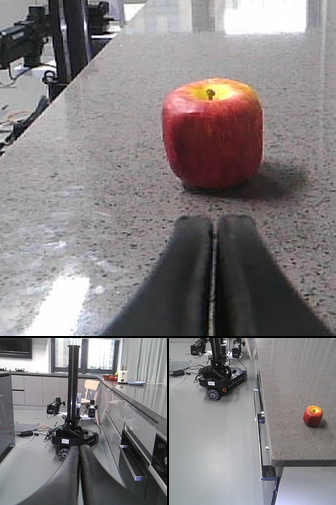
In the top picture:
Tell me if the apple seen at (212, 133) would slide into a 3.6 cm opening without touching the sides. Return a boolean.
false

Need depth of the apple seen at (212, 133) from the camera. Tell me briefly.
The apple seen at (212, 133) appears at a camera distance of 0.406 m.

